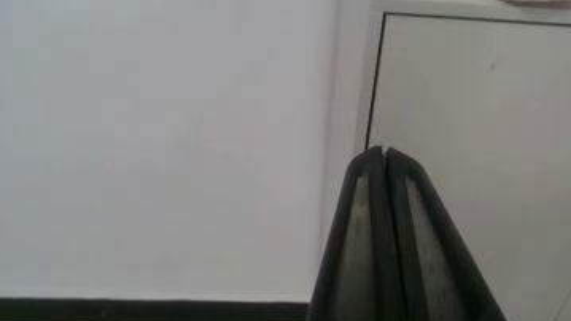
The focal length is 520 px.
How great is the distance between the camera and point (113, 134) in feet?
2.03

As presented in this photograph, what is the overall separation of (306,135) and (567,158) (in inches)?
12.50

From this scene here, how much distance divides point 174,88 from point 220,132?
2.78 inches

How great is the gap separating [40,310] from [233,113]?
451 millimetres

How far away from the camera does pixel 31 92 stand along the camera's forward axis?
0.59 metres

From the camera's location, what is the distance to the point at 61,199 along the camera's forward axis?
679 millimetres

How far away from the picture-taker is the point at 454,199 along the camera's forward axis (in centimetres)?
36.3

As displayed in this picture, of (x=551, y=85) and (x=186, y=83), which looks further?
(x=186, y=83)

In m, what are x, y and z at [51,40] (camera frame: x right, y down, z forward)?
(-0.232, -0.120, 0.556)

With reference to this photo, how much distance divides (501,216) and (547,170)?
0.05 metres

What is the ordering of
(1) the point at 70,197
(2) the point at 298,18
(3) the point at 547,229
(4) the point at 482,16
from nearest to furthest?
(4) the point at 482,16
(3) the point at 547,229
(2) the point at 298,18
(1) the point at 70,197

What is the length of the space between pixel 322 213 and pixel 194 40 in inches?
10.07

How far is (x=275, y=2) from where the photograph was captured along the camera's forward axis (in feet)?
1.71

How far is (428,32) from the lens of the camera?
286mm

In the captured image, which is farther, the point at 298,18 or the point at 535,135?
the point at 298,18

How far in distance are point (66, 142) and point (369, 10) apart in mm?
457

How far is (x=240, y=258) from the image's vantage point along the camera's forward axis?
736mm

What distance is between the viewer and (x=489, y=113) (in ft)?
1.05

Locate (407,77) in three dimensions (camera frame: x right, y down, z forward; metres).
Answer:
(0.072, -0.049, 0.303)

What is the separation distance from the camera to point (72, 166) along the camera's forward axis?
0.65 metres

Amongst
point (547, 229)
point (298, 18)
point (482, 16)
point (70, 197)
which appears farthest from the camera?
point (70, 197)

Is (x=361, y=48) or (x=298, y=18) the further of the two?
(x=298, y=18)

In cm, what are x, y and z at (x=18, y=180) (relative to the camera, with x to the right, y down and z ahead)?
(-31.7, 2.4, 66.1)
